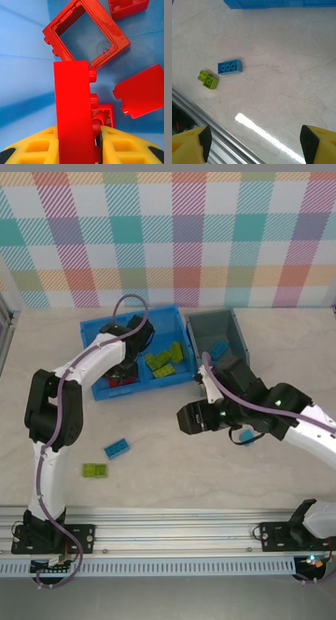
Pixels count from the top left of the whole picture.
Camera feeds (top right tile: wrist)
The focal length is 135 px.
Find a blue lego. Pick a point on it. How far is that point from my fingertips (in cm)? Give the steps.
Where the fingertips would meet: at (255, 133), depth ≈ 9.3 cm
Blue lego: at (229, 67), depth ≈ 35.1 cm
Ahead = object depth - fingertip depth = 35.1 - 9.3 = 25.8 cm
Right of the fingertips ≈ -6.4 cm
Down from the fingertips ≈ -7.5 cm
Distance = sqrt(ahead^2 + right^2 + down^2) = sqrt(25.8^2 + (-6.4)^2 + (-7.5)^2) = 27.6 cm
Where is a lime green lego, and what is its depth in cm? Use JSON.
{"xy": [208, 79], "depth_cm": 38.6}
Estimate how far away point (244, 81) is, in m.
0.35
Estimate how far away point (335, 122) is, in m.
0.26
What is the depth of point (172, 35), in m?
0.51
